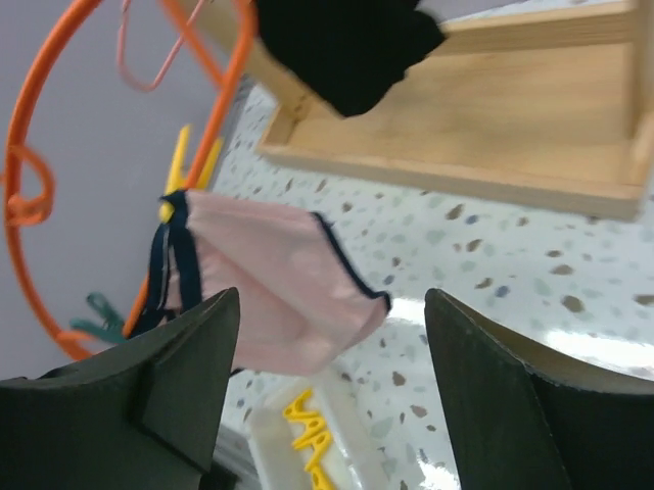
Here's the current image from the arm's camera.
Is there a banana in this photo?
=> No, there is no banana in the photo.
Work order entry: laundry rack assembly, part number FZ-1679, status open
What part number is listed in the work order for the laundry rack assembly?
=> The part number listed is FZ-1679.
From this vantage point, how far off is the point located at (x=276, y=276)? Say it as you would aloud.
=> twenty-eight centimetres
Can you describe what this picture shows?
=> Two dark gripper fingers reach toward a pale pink cloth with dark edging that hangs from an orange rack, with a wooden box and a white container of yellow items on a speckled surface nearby.
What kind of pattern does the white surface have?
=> Scattered brown and grey speckles
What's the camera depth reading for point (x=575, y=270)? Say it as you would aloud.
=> forty-two centimetres
